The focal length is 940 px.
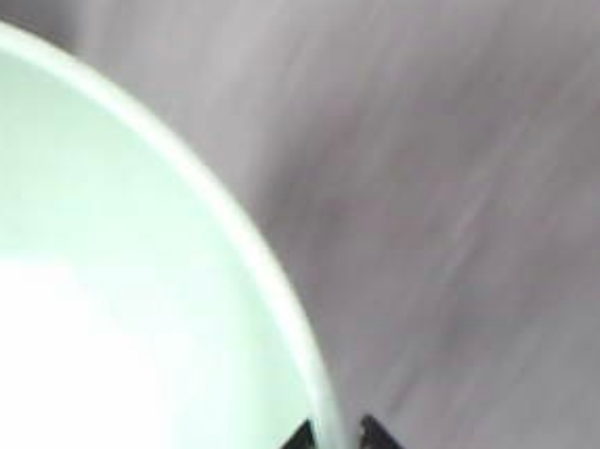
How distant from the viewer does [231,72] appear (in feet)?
1.023

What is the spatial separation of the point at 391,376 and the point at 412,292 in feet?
0.082

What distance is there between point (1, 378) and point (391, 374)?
126 mm

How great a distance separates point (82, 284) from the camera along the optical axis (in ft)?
0.542

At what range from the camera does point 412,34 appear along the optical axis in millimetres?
292

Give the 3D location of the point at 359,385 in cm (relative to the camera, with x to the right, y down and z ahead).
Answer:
(1.7, 4.6, 26.9)

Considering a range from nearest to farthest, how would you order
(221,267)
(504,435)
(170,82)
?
(221,267) < (504,435) < (170,82)

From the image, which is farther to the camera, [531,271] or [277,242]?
[277,242]

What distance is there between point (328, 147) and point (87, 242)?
0.140m

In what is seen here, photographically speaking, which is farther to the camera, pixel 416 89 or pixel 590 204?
pixel 416 89

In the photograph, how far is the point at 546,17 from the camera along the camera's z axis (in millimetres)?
277

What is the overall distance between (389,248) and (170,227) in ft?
0.438

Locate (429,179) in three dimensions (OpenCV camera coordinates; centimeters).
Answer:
(3.8, -1.3, 27.8)

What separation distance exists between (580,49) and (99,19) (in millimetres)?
165

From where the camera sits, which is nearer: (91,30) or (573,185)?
(573,185)

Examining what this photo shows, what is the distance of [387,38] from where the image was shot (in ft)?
0.967

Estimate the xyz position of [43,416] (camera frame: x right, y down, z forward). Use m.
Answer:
(-0.045, 0.034, 0.168)

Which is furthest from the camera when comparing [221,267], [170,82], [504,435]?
[170,82]

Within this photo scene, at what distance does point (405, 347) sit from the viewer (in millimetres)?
267

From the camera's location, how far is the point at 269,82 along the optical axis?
306 millimetres

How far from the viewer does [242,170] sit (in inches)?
11.83

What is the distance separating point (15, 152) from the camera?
6.09 inches
